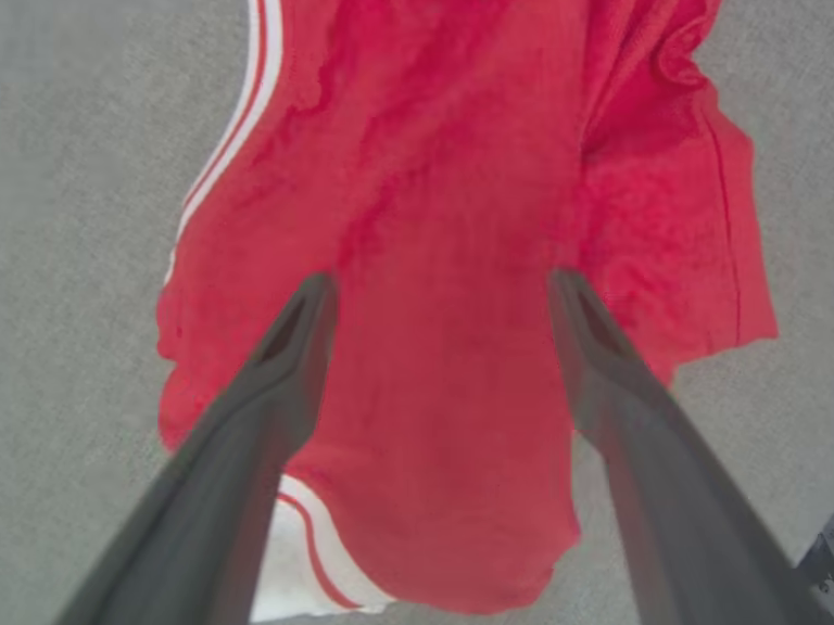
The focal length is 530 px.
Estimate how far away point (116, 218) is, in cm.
23.7
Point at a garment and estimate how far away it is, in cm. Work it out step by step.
Pixel: (482, 138)
Endpoints: (175, 248), (758, 237)
Span in pixels = sqrt((758 - 175)**2 + (248 - 237)**2) = 583 px
Actual span ~ 22.5 cm
Distance from the camera = focal length * actual span / span in pixels = 530 * 22.5 / 583 = 20.5 cm
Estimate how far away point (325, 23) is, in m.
0.213
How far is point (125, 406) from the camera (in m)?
0.234
